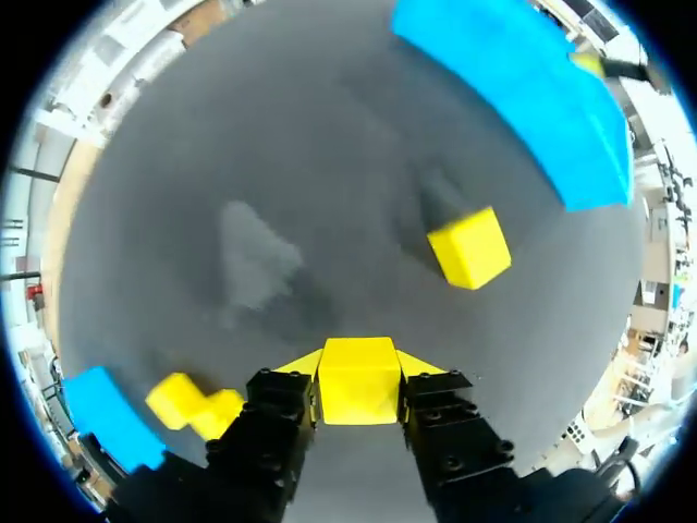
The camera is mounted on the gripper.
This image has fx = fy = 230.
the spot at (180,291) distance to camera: 12.3 cm
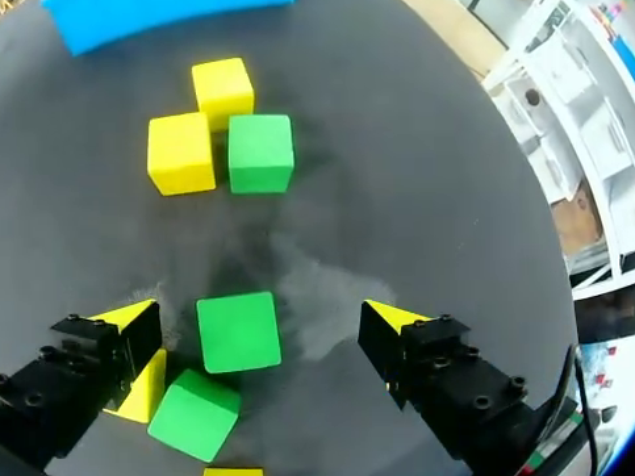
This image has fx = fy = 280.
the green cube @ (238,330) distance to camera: 9.6 cm
